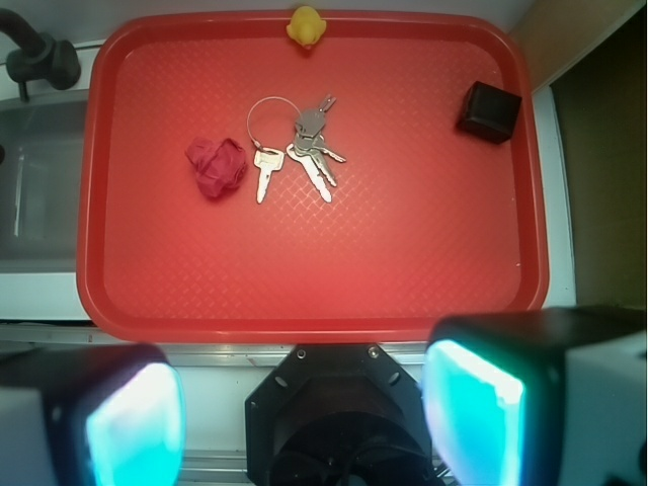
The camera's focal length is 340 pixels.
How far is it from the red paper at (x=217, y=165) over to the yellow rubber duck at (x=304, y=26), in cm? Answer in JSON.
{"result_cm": 15}
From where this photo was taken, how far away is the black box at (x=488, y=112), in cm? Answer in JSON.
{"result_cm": 29}
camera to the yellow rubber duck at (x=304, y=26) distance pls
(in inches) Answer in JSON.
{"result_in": 12}
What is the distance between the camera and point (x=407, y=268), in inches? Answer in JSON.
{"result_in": 12}
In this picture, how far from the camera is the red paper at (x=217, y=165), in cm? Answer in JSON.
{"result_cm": 27}
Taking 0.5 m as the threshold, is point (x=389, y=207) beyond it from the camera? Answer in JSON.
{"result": false}
